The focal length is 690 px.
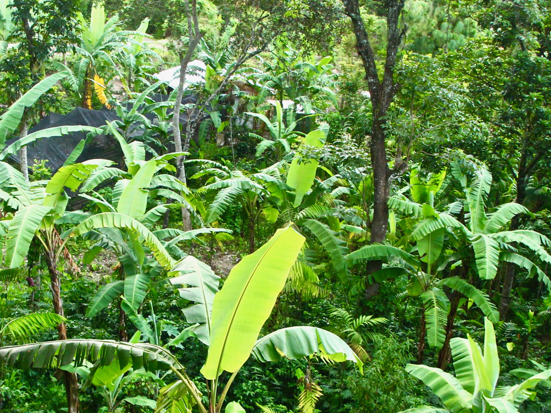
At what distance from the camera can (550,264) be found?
9.66 metres

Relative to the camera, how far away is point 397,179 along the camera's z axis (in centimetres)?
1115

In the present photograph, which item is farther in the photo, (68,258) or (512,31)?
(512,31)

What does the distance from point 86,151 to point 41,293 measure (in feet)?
17.2

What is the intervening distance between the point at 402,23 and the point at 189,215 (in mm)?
7550

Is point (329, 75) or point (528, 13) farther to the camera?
point (329, 75)

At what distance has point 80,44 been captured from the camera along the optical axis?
43.6 ft

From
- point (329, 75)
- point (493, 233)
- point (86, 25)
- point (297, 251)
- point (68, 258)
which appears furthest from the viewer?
point (329, 75)

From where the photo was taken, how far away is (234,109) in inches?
597

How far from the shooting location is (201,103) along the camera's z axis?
41.7 ft

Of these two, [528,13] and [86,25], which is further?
[86,25]

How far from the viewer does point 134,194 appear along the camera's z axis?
688 centimetres

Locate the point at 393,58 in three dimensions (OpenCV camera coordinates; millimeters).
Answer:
(1491, -1888, 9436)

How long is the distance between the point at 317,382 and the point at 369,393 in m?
0.73

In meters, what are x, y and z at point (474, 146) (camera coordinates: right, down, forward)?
(2.64, -0.78, 9.79)

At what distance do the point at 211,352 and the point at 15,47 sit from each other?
9.05 meters

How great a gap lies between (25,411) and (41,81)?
380cm

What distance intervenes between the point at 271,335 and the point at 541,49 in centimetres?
743

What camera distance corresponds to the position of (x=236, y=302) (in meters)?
4.14

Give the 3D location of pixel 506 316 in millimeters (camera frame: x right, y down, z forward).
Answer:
(3221, 1580, 9977)

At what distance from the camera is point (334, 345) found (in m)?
4.61

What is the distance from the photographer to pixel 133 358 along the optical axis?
4.74 metres

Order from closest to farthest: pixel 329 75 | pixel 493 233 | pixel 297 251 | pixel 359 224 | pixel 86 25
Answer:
pixel 297 251 < pixel 493 233 < pixel 359 224 < pixel 86 25 < pixel 329 75
